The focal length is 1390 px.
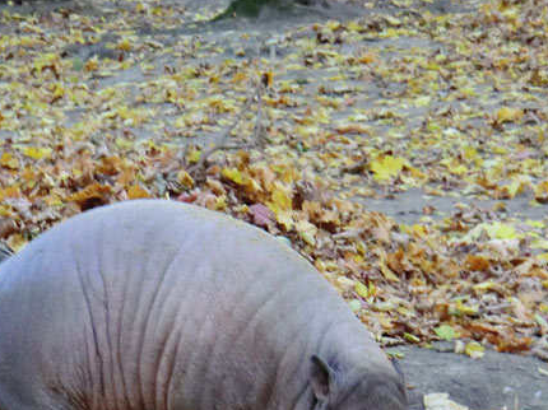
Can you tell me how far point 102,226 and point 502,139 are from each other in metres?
6.14

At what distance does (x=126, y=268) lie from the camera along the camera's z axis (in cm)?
438

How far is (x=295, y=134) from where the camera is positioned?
33.3 ft

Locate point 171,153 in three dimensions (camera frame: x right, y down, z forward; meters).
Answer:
(-0.62, -0.31, 8.44)

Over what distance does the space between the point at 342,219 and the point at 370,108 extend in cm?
323

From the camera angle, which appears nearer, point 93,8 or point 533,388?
point 533,388

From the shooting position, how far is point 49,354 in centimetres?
437

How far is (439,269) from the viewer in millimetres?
7585

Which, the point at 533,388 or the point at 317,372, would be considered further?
the point at 533,388

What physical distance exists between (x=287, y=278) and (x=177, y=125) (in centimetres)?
602

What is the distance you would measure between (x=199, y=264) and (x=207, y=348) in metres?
0.28

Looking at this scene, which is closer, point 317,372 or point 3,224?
point 317,372

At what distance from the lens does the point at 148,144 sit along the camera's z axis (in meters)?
9.17

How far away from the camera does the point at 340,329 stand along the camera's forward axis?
14.2ft

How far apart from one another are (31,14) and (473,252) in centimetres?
888

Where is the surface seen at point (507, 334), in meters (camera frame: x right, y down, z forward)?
(1.10, 0.61, 6.60)

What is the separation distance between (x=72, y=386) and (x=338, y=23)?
9653 millimetres

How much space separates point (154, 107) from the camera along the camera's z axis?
11.0m

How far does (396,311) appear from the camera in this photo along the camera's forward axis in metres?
6.89

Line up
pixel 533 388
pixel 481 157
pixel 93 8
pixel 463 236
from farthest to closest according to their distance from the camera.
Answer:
1. pixel 93 8
2. pixel 481 157
3. pixel 463 236
4. pixel 533 388

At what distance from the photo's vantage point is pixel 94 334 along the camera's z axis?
437 centimetres

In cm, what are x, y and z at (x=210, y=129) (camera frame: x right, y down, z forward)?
(-46, -56, 1022)

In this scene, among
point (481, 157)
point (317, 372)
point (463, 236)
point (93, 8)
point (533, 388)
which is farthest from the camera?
point (93, 8)
